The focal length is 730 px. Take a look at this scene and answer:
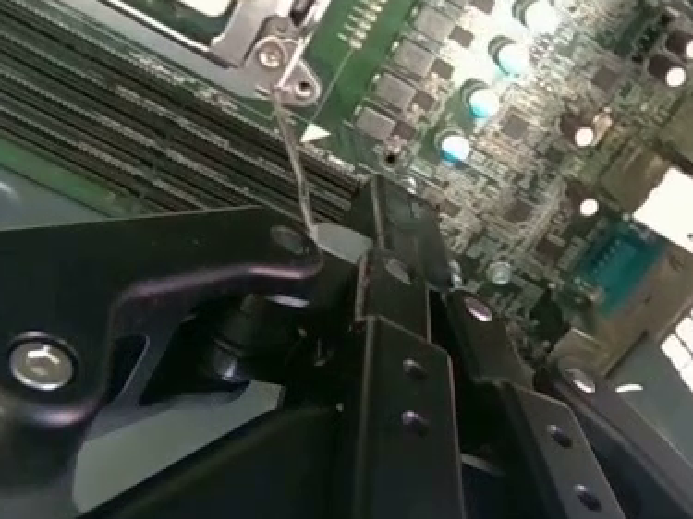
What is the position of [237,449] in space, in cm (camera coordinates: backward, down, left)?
(-7.8, 2.0, 1.2)

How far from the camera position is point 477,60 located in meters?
0.207

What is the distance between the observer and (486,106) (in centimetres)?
20.4

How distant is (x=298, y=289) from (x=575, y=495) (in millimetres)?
48

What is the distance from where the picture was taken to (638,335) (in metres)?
0.214

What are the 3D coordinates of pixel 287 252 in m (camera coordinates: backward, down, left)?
(-0.109, -0.001, 0.009)

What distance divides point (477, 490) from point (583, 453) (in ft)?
0.050

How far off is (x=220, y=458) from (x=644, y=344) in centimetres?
16.8

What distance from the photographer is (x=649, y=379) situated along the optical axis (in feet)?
0.667

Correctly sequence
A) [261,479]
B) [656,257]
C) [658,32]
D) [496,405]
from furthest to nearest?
[656,257] → [658,32] → [496,405] → [261,479]

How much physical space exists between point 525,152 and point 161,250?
0.494 feet

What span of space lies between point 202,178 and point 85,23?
5.3 centimetres

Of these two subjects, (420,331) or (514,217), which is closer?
(420,331)

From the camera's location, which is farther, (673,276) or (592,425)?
(673,276)

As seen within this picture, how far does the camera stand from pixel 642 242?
226 mm

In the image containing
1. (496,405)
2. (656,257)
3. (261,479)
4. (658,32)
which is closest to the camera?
(261,479)

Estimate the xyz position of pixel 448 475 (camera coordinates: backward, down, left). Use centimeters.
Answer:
(-7.7, 2.3, -1.1)

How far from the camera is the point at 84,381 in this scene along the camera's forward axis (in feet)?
0.229

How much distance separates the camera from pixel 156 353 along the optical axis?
9.6cm

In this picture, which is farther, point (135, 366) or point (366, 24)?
point (366, 24)

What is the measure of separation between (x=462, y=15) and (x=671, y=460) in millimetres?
135

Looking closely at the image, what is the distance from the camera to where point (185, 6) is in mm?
194

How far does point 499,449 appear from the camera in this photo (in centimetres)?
9.5
